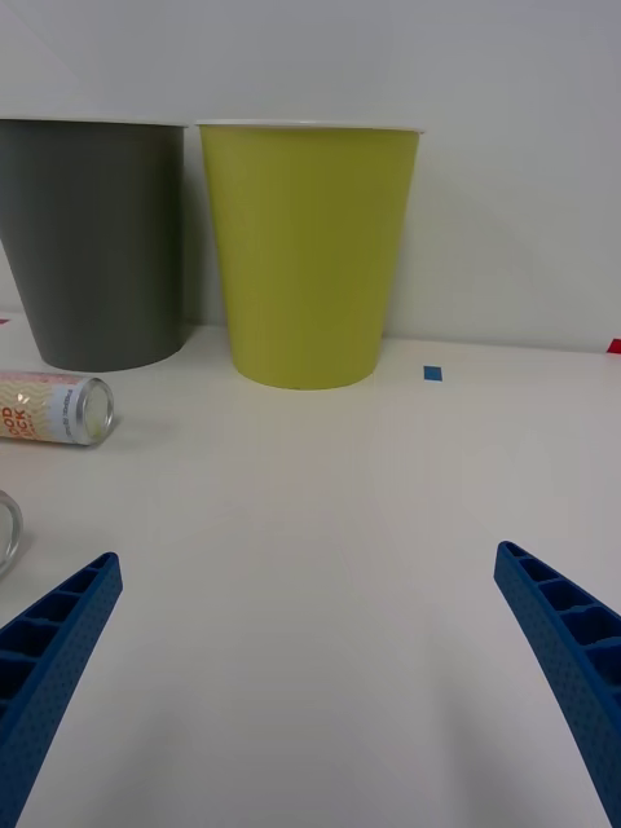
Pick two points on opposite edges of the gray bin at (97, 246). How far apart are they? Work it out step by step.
Actual span ≈ 23.0 cm
Edges: (89, 121), (97, 371)
Span in the image = √((97 − 89)² + (371 − 121)²) = 250 px
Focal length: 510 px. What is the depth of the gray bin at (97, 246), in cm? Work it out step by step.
Distance from the camera = focal length × actual span / span in the image = 510 × 23.0 / 250 = 46.9 cm
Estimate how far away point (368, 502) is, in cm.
34.6
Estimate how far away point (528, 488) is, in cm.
36.5
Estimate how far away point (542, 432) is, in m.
0.439
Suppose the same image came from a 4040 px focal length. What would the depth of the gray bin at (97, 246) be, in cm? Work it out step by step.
Distance from the camera = focal length × actual span / span in the image = 4040 × 23.0 / 250 = 371.7 cm
